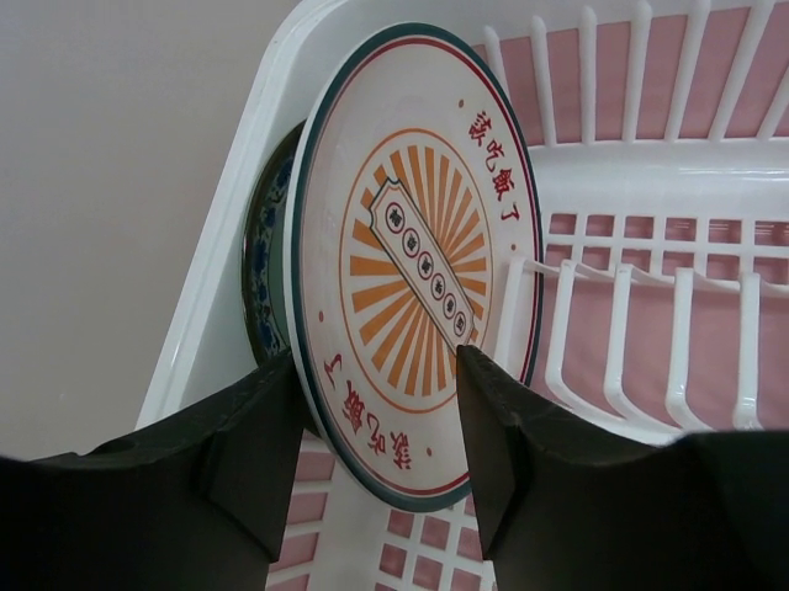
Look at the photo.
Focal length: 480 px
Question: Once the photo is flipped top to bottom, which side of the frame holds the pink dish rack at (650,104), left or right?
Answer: Right.

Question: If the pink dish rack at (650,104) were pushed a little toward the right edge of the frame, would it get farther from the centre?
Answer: Yes.

